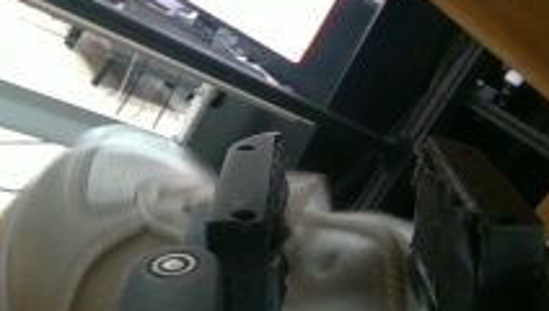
Question: Would you say the point at x=14, y=154 or the point at x=317, y=71 is farther from the camera?
Answer: The point at x=14, y=154.

Question: The point at x=423, y=47 to the point at x=317, y=71, how far? Round it.
Answer: 0.3 meters.

Question: What depth would a depth sensor at the camera report for the point at x=433, y=110? Round it.
Answer: 1.4 meters.

Question: Checking: how far is the point at x=374, y=128 from my camera right now? Round it.
Answer: 1.5 meters.

